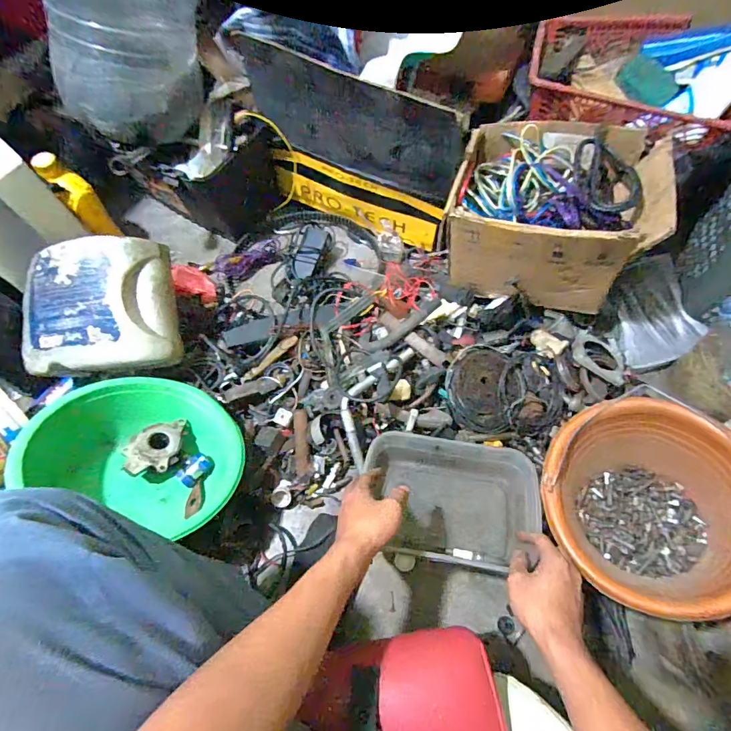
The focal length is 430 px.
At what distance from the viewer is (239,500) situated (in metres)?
0.667

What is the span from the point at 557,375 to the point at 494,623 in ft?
1.266

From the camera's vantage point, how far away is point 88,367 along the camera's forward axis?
63.5cm

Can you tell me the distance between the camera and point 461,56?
0.740m

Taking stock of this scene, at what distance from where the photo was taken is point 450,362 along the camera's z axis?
2.284ft

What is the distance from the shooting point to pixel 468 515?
2.102 ft

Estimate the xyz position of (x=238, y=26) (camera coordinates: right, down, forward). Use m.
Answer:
(-0.201, -0.536, 0.679)

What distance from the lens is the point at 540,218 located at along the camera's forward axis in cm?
69.5

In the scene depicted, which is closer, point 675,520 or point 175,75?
point 675,520

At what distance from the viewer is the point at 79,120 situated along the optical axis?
75.1cm

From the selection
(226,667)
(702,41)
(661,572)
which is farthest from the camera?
(702,41)

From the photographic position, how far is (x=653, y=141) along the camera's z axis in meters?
0.672

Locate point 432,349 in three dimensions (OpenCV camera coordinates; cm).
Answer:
(11.1, -2.6, 70.8)

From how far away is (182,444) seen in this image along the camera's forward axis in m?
0.669

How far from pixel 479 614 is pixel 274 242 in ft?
2.571

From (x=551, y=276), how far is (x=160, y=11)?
778 mm

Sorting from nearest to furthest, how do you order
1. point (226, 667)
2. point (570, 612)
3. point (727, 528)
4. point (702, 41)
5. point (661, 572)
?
point (226, 667)
point (570, 612)
point (727, 528)
point (661, 572)
point (702, 41)

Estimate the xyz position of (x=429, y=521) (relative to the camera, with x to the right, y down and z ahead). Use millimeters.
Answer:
(96, 234, 644)

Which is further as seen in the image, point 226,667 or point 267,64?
point 267,64

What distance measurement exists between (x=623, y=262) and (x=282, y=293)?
59.9 cm

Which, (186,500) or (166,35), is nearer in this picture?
(186,500)

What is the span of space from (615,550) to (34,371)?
908mm

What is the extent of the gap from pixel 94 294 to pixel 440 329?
1.806 ft
